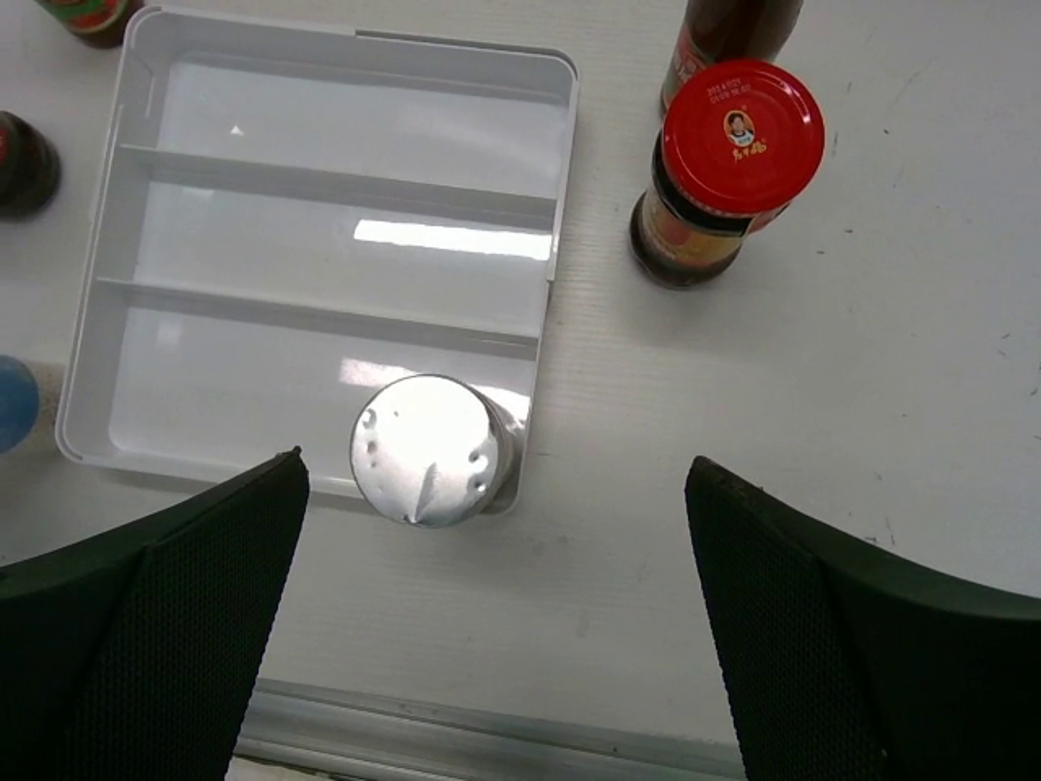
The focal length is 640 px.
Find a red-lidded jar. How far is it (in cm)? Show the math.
Location: (739, 150)
Opposite edges: (666, 118), (768, 221)
Span in pixels = √((768 − 666)² + (221 − 118)²) = 145 px
True span ≈ 6.0 cm
Depth = focal length × true span / span in pixels = 640 × 6.0 / 145 = 26.5 cm
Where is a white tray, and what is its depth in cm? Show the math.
Location: (331, 204)
Opposite edges: (94, 227), (549, 289)
Span in pixels = √((549 − 94)² + (289 − 227)²) = 459 px
True span ≈ 27.0 cm
Depth = focal length × true span / span in pixels = 640 × 27.0 / 459 = 37.6 cm
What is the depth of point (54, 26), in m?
0.423
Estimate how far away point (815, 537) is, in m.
0.096
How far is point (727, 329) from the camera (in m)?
0.386
